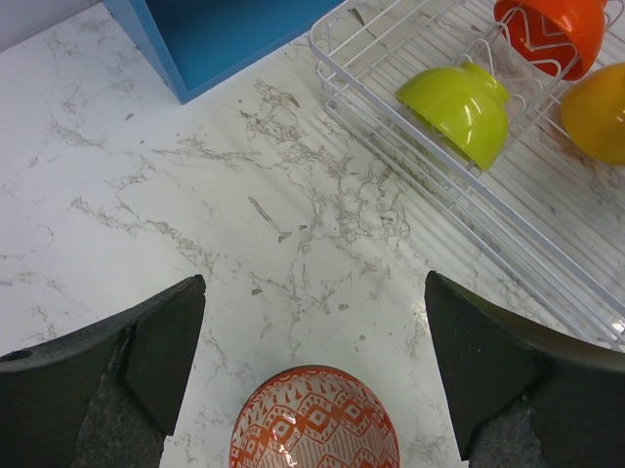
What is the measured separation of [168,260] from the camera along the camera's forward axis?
0.381 metres

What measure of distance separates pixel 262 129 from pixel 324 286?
18.9 centimetres

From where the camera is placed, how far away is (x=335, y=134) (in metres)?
0.427

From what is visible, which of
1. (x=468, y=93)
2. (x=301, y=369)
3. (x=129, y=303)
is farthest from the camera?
(x=129, y=303)

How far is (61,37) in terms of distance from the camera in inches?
18.21

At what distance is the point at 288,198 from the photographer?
1.323ft

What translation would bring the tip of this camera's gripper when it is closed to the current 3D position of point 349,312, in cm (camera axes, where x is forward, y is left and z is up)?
(21.9, -3.1, -5.6)

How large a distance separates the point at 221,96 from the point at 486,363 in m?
0.425

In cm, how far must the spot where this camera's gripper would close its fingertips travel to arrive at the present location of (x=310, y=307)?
22.6

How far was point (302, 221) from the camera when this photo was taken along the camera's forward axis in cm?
39.5

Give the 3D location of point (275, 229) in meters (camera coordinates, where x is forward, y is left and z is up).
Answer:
(0.392, 0.043, 0.006)

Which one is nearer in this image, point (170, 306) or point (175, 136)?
point (170, 306)

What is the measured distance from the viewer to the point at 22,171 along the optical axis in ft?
1.338

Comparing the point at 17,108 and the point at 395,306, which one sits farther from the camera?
the point at 17,108

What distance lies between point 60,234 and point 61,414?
389mm

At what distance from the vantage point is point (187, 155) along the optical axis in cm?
41.6

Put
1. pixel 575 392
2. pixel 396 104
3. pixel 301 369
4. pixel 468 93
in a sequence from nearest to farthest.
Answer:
1. pixel 575 392
2. pixel 301 369
3. pixel 468 93
4. pixel 396 104

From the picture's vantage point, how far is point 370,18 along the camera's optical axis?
1.571 ft

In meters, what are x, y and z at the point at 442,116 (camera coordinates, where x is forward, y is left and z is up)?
(0.303, -0.099, 0.094)

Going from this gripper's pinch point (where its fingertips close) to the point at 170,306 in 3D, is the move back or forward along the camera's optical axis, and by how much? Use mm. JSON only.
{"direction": "back", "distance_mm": 35}

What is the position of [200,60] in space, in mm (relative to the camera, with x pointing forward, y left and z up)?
(441, 136, 203)

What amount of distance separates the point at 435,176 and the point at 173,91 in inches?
12.06

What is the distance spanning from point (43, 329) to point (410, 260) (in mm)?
360

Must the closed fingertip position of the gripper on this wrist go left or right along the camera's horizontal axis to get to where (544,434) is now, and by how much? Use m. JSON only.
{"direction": "right", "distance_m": 0.044}

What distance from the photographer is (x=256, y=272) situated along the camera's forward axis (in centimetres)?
37.9

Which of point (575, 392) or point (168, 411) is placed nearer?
point (575, 392)

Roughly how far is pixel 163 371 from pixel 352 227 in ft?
0.982
